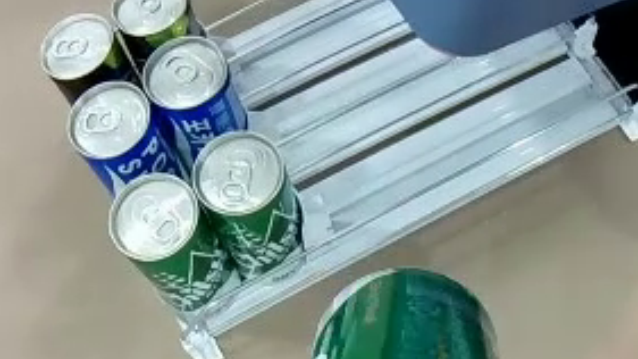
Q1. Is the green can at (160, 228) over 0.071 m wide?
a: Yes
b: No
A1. b

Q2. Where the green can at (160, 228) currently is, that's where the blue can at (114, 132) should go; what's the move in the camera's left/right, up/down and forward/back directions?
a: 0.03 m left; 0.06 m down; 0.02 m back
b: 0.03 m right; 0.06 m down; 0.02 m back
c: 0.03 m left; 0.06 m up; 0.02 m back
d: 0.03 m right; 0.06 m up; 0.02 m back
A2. b

